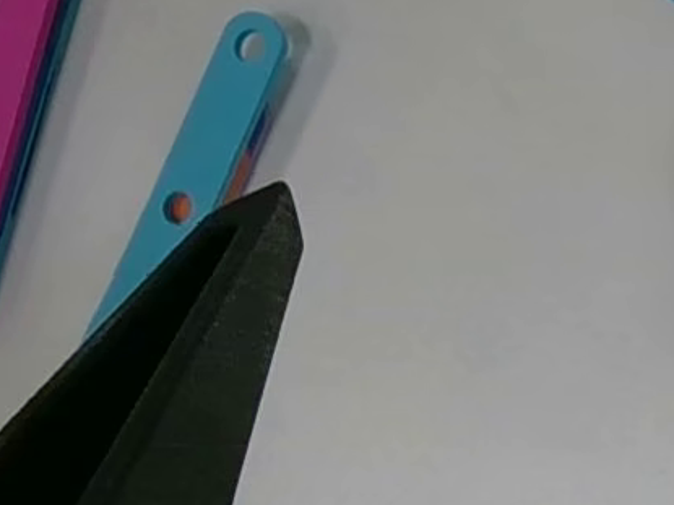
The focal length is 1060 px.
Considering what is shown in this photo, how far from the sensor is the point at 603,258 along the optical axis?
0.272 m

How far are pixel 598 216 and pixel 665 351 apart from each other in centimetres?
4.0

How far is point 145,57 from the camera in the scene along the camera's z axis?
346mm

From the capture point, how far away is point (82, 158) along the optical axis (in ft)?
1.153

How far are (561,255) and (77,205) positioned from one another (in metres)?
0.153

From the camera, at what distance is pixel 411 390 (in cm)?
29.2

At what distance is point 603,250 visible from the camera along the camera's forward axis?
0.272 meters

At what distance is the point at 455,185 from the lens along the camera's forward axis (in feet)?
0.964

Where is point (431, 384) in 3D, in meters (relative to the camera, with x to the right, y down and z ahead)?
(0.026, 0.036, 0.290)

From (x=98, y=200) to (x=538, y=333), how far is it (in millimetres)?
144

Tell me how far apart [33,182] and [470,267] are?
0.145m

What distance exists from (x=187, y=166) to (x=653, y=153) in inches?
5.19

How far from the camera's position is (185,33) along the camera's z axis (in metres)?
0.340

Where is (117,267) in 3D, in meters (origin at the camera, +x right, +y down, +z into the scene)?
(-0.059, 0.004, 0.326)

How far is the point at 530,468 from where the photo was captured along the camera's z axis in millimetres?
274

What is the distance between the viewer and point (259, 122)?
317 millimetres

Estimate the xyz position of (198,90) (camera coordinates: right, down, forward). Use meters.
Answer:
(-0.037, -0.046, 0.321)
